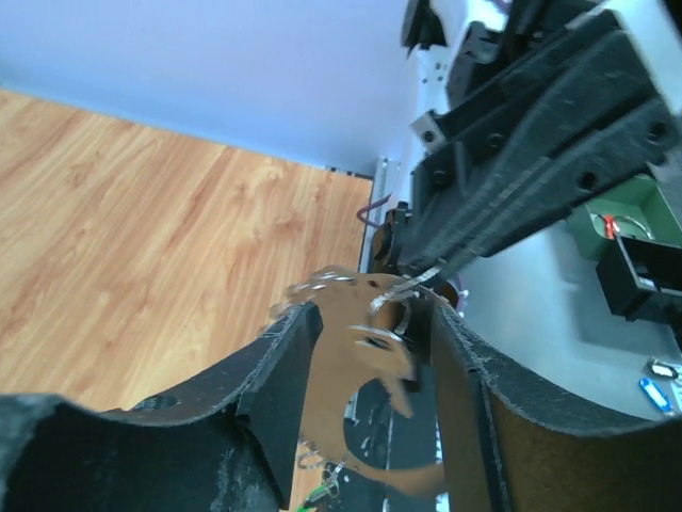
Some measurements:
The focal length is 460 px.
Could you estimate how far the point at x=203, y=79 is from the camera?

The camera is separated from the point at x=203, y=79 by 0.806 meters.

Judging by depth only, is the point at x=188, y=195 nearer to the viewer than the point at x=656, y=47? Reply YES or NO.

NO

the depth at the point at x=220, y=453?

The z-distance from the camera to the point at x=220, y=453 is 0.064 meters.

From where this photo was taken, how far away is the point at x=581, y=170?

The depth at the point at x=581, y=170 is 0.172 meters.

Can you tell how far the point at x=500, y=394 is from the camera?

The distance from the camera to the point at x=500, y=394 is 0.079 meters.

What's the 3D distance the point at x=380, y=108 to the point at x=581, y=170?

The straight-line distance between the point at x=380, y=108 and the point at x=581, y=170 is 0.659 meters.

Depth reading at the point at x=380, y=108?

The distance between the lens and the point at x=380, y=108 is 0.792 meters.

Next, the distance between the point at x=656, y=47 and the point at x=203, y=79.

A straight line from the point at x=656, y=47 to the point at x=203, y=79 would be 0.760 meters long.

